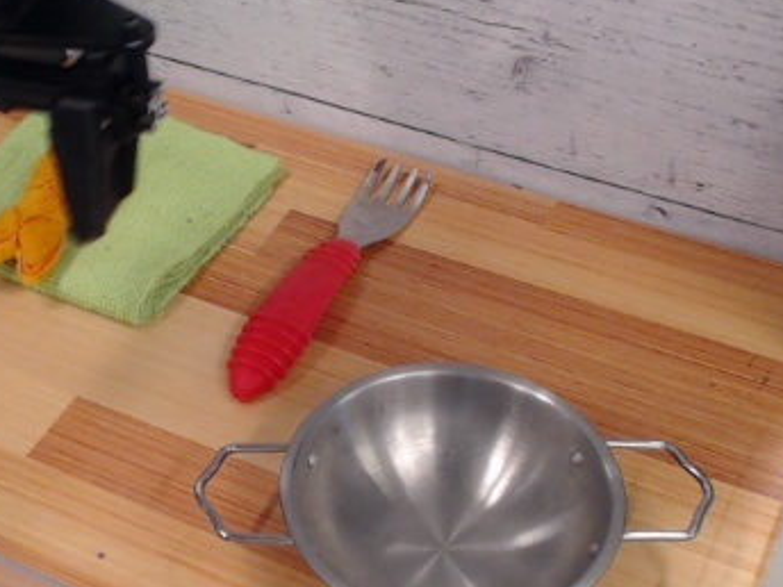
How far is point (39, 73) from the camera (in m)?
0.374
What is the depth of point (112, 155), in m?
0.373
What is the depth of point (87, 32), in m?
0.354
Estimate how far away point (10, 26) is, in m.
0.359
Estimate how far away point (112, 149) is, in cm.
37.2
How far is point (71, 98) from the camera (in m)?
0.360
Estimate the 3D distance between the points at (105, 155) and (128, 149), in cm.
2.8
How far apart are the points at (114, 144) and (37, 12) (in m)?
0.040
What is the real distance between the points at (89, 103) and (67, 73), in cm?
2.0
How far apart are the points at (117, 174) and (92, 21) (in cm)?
5.5
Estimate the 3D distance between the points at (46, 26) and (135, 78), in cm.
2.6
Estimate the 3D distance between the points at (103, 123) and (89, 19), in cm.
2.7
